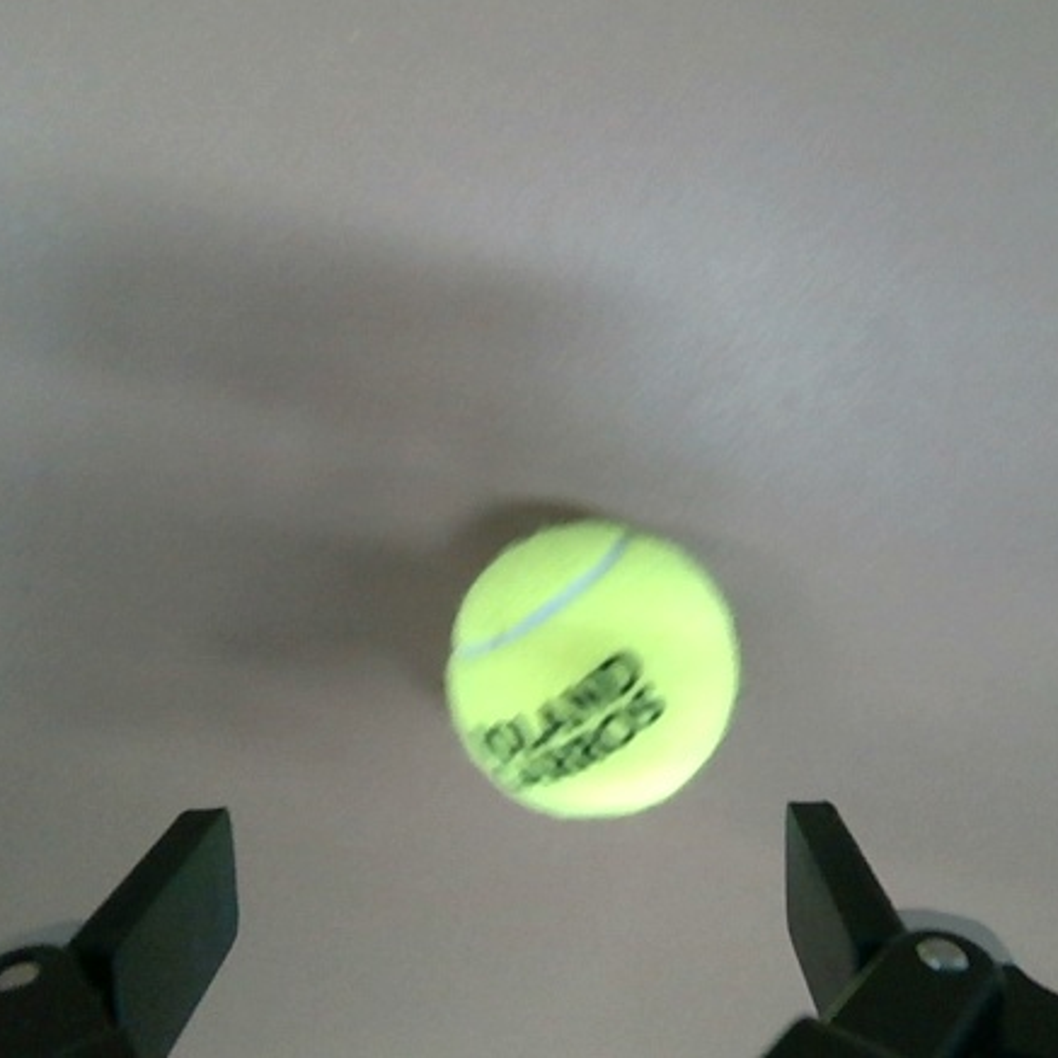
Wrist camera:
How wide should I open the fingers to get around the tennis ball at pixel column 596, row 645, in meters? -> 0.064 meters
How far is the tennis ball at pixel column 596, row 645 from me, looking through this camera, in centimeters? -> 19.5 centimeters
